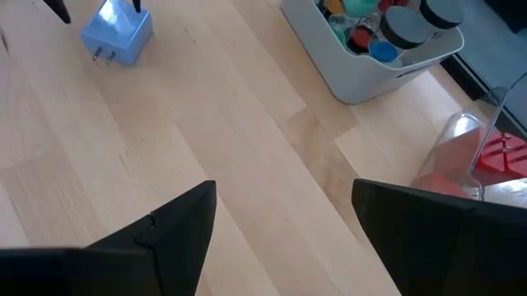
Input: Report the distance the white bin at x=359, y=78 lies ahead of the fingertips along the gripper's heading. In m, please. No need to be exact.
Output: 0.19 meters
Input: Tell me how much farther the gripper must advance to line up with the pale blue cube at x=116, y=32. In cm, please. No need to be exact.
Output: 18 centimeters
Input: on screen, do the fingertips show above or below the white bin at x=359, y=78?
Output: below
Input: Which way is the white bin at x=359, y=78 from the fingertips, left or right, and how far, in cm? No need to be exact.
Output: right 9 centimeters
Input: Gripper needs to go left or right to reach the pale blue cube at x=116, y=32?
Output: left
